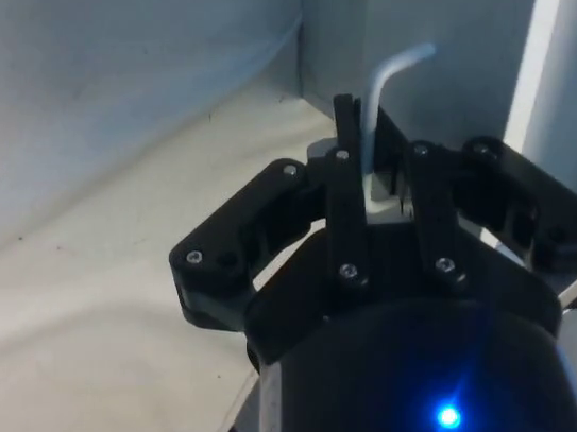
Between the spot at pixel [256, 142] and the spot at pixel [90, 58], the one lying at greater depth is the spot at pixel [256, 142].
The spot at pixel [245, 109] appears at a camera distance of 57.5 cm.
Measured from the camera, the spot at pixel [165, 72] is 50.5 cm away.
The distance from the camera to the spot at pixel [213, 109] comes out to 55.3 cm.
